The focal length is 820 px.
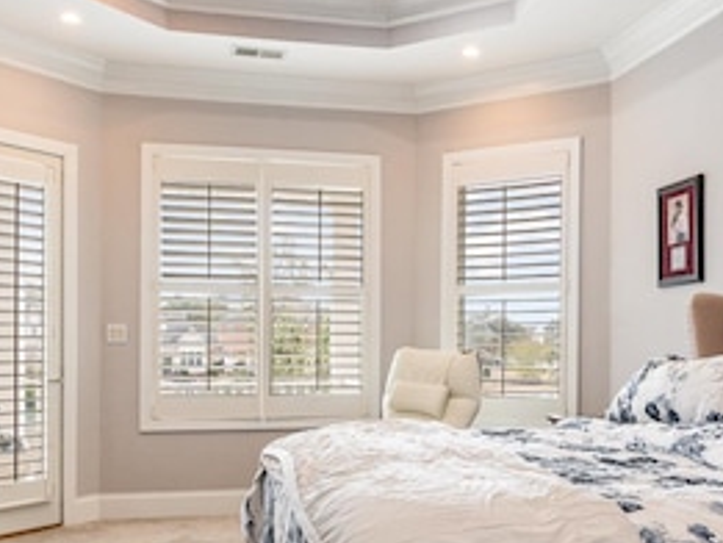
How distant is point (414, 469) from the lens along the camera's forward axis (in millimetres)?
1952

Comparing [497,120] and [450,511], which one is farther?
[497,120]

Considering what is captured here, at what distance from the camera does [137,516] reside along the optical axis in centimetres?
514

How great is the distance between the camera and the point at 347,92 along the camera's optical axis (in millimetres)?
5556

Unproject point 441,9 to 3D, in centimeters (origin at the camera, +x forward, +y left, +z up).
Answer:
(476, -47, 146)

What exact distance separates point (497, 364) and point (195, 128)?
2.45 metres

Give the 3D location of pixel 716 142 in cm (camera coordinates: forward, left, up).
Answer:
(390, -171, 61)

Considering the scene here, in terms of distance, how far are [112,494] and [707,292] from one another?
373 cm

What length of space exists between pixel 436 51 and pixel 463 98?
557mm

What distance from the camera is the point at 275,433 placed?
5.37m

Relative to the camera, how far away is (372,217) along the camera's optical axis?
555 cm

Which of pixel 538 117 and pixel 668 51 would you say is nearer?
pixel 668 51

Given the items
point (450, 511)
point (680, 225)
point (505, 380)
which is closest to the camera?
point (450, 511)

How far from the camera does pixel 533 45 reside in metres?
4.86

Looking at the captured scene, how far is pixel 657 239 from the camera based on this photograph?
433cm

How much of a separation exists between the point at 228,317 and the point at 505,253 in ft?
6.05

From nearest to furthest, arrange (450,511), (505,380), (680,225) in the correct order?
(450,511), (680,225), (505,380)

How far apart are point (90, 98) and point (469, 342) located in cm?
281

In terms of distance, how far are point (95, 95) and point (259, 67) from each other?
1024 millimetres

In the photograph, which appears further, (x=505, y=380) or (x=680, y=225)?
(x=505, y=380)

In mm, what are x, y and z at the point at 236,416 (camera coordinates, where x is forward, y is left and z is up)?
(5333, 798, -962)

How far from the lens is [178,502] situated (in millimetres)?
5204

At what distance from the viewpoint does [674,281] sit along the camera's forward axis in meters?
4.17
